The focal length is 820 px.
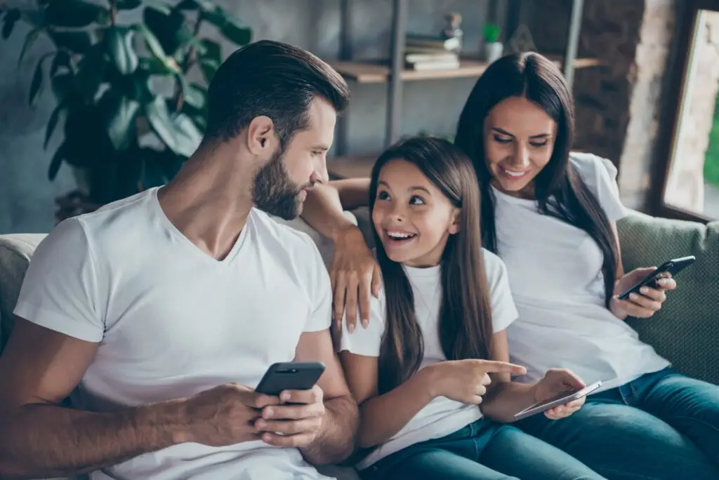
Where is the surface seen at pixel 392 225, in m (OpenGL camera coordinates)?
(0.06, 0.03, -1.60)

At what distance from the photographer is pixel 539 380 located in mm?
1655

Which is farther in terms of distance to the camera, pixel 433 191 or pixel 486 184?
pixel 486 184

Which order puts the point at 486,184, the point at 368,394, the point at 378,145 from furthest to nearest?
the point at 378,145 → the point at 486,184 → the point at 368,394

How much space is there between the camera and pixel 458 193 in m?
1.63

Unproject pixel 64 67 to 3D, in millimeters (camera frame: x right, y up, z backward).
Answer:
(-1072, 627, -2988)

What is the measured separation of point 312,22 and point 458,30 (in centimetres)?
60

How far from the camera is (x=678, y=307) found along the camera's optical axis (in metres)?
1.94

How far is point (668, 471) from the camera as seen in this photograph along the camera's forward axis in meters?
1.55

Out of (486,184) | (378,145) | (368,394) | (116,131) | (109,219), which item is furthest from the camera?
(378,145)

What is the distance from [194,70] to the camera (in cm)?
325

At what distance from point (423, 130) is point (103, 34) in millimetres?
1566

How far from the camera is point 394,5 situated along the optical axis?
309 cm

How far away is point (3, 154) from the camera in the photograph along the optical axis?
3041mm

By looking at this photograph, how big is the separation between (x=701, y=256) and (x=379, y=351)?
88 cm

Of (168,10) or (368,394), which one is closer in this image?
(368,394)

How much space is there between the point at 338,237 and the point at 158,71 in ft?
4.09

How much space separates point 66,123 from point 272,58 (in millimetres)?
1538

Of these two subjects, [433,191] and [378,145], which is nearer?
[433,191]

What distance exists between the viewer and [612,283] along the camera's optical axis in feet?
6.27

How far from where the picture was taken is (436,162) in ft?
5.26

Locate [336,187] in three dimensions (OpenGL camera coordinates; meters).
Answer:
(-0.05, 0.12, -1.88)

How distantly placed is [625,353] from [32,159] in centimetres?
229
